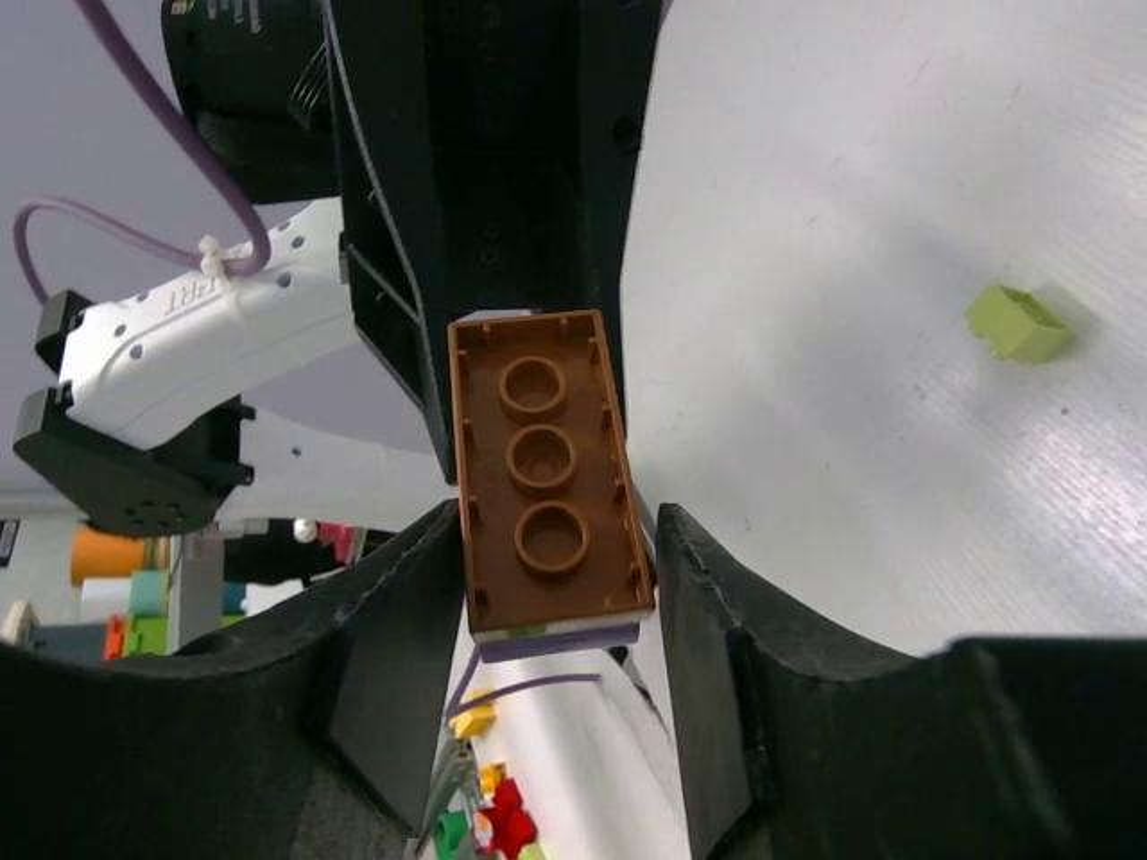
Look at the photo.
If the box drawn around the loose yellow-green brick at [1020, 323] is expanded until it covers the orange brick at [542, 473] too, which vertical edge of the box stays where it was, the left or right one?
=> Right.
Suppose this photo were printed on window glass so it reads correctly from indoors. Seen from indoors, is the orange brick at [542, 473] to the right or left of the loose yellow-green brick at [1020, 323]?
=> Left.
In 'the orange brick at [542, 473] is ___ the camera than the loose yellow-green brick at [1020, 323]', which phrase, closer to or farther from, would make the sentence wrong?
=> Farther from.
